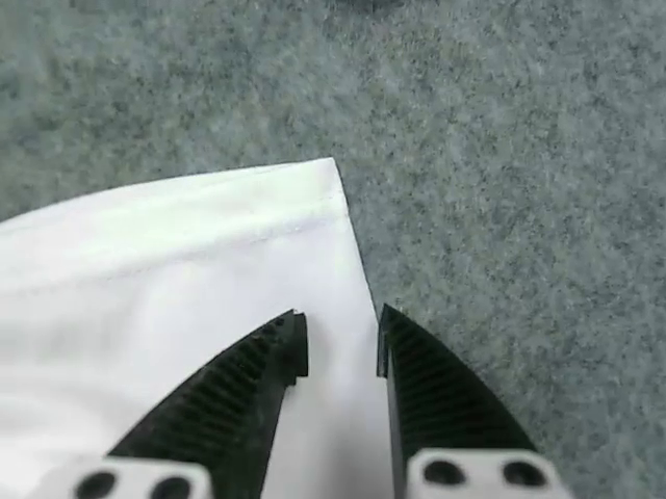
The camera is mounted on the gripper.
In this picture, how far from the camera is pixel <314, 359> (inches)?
~5.1 in
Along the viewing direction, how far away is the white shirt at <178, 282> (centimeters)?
~12.5 cm
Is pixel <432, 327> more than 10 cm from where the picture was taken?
yes
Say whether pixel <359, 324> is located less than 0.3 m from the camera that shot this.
yes
